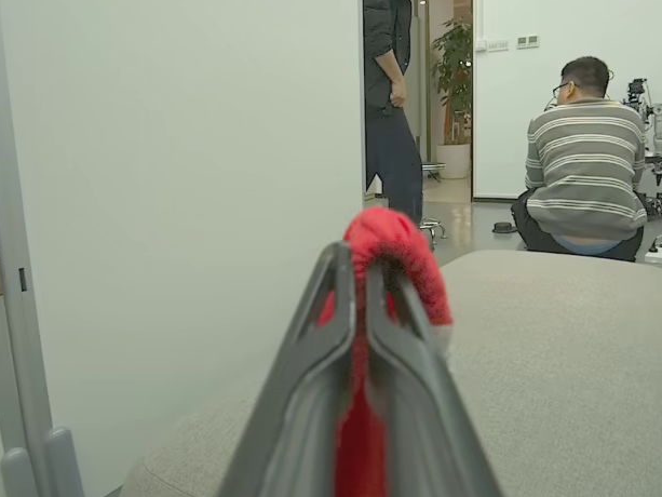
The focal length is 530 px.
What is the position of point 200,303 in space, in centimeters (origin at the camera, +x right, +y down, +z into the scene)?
(-25.5, 10.7, 106.0)

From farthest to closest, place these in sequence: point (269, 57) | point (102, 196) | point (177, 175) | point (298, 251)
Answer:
1. point (298, 251)
2. point (269, 57)
3. point (177, 175)
4. point (102, 196)

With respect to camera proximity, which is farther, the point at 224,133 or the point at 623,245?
the point at 623,245

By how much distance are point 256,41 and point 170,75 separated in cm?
25.4

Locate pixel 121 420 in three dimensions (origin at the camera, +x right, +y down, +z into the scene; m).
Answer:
(-0.361, 0.298, 0.934)

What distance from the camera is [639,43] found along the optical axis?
3580 mm

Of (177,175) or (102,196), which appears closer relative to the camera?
(102,196)

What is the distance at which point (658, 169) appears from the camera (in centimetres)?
362.7

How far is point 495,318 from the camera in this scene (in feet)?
2.797

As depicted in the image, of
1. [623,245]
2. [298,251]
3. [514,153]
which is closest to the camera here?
[298,251]

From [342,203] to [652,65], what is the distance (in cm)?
326.1

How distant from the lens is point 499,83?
13.549ft

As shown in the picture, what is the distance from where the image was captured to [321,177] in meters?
1.372

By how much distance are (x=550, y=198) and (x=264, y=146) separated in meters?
1.345

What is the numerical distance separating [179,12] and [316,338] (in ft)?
3.344

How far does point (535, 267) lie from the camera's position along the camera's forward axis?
1.140 m

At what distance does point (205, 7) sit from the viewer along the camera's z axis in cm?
100.9

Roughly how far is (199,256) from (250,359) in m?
0.282

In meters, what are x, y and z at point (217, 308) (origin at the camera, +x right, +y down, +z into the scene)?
(-0.230, 0.122, 1.102)

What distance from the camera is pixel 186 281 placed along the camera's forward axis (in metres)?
1.026

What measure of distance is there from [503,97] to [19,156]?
13.019ft

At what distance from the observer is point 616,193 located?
192.5 cm
